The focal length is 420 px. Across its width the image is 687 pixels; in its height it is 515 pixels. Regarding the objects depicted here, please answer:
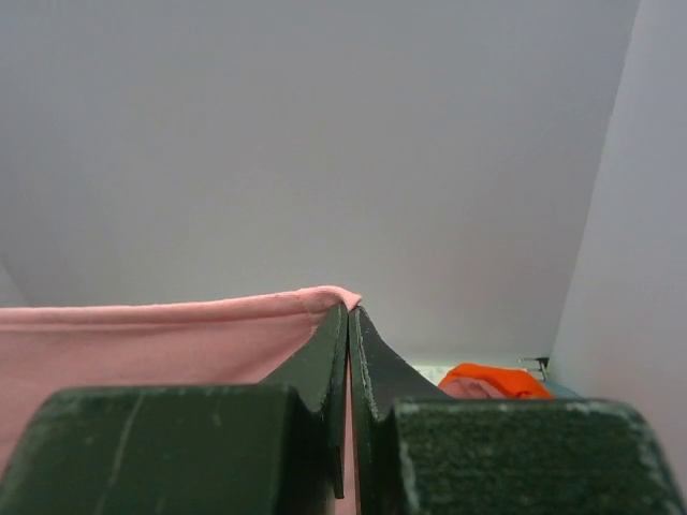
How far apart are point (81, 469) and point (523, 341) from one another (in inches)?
37.73

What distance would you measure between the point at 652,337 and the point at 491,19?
0.474 meters

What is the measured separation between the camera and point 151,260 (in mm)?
871

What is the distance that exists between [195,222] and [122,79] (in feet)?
0.872

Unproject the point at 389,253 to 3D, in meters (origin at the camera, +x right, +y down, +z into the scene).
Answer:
(0.070, -0.020, 0.804)

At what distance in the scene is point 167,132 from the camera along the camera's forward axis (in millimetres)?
712

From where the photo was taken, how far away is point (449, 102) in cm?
64.2

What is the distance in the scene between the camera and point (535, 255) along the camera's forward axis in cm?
77.4

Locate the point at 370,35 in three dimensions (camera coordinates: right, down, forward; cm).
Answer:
(2.7, -32.7, 60.1)

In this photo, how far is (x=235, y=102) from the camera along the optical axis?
26.53 inches

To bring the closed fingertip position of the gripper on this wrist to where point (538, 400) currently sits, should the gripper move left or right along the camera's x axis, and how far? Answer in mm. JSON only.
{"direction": "right", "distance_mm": 16}

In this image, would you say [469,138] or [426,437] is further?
[469,138]

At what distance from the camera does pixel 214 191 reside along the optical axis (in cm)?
76.7

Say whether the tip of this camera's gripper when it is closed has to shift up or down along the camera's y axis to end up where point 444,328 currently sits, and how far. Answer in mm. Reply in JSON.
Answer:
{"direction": "down", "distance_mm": 119}

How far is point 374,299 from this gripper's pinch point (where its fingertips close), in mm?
725

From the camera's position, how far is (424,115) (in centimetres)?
65.6

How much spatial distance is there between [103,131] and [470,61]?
0.616 m

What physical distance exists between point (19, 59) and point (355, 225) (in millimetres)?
608

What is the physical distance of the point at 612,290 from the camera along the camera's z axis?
2.094ft

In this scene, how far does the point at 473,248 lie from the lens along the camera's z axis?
779 millimetres

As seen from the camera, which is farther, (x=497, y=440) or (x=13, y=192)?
(x=13, y=192)

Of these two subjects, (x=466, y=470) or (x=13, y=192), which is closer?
(x=466, y=470)

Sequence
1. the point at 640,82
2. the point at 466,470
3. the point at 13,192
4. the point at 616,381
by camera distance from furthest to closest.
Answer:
the point at 13,192, the point at 616,381, the point at 640,82, the point at 466,470

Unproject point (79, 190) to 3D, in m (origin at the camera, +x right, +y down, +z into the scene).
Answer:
(-0.518, -0.140, 0.795)

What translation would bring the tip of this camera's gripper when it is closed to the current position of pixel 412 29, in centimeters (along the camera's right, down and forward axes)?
(8.7, -34.9, 44.1)

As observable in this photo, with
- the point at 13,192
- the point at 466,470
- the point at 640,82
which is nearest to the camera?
the point at 466,470

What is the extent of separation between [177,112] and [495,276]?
636mm
